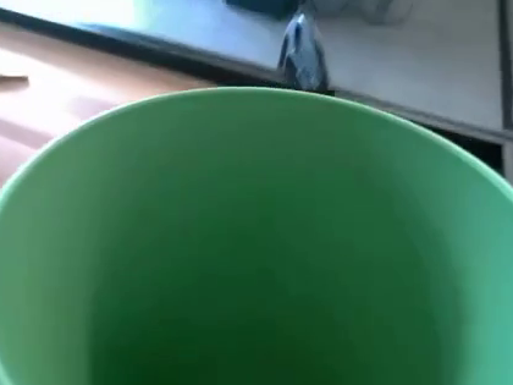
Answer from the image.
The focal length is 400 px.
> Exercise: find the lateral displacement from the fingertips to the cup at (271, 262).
right: 0.8 centimetres
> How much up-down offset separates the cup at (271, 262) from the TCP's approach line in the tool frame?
up: 0.5 centimetres
